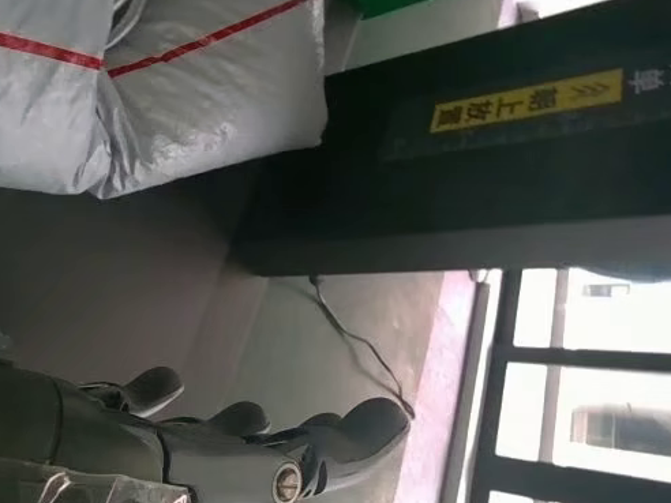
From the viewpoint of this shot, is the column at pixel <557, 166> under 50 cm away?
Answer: Yep.
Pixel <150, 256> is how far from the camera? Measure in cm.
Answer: 29 cm.
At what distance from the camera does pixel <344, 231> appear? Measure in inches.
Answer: Depth: 12 in.
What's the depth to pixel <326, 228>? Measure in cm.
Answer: 31 cm, roughly.
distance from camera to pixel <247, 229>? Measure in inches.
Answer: Its depth is about 14 in.
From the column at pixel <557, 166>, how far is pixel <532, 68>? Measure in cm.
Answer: 7 cm
